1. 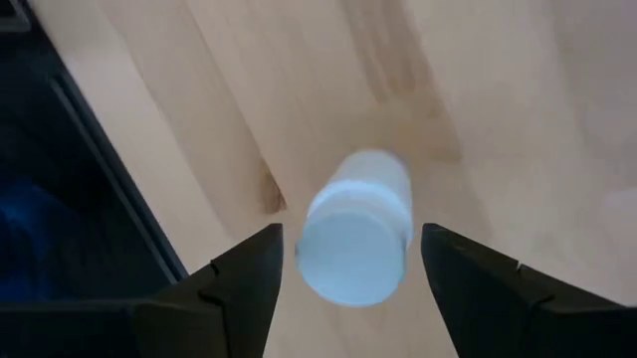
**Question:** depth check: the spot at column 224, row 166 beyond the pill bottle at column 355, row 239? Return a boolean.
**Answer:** true

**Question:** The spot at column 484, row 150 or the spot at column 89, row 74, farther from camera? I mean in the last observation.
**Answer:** the spot at column 89, row 74

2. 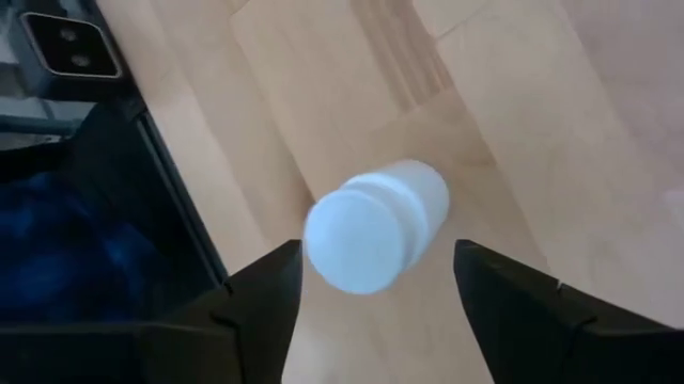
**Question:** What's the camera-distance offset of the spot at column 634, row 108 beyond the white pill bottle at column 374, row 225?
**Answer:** about 22 millimetres

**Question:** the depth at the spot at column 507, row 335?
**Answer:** about 77 millimetres

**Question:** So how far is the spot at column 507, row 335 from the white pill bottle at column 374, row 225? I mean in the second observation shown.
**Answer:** about 44 millimetres

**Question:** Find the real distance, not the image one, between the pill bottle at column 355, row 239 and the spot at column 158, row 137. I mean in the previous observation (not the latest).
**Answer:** about 145 millimetres

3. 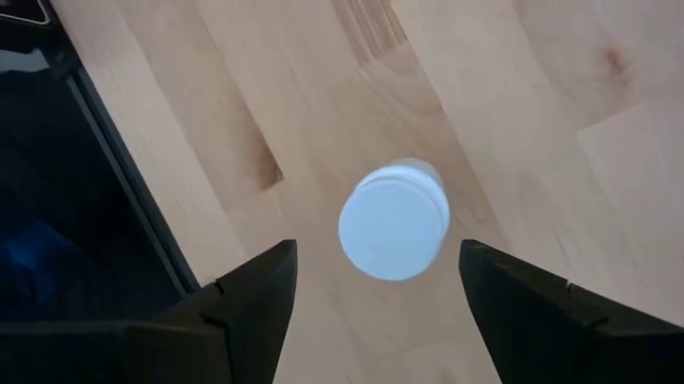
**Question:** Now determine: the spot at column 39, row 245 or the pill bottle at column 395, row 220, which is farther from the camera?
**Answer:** the spot at column 39, row 245

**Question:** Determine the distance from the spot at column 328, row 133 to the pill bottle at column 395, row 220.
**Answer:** about 87 millimetres

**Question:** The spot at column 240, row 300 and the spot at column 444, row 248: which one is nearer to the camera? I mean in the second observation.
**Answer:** the spot at column 240, row 300

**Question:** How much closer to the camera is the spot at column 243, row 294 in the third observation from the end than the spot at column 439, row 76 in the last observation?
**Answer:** 98 millimetres

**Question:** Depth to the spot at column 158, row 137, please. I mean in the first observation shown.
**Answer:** about 186 millimetres

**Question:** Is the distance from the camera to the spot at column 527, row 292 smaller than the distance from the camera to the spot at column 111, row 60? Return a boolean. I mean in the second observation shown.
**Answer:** true

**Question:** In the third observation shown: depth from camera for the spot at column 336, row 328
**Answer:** about 204 millimetres

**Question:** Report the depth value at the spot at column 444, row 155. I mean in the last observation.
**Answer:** about 172 millimetres

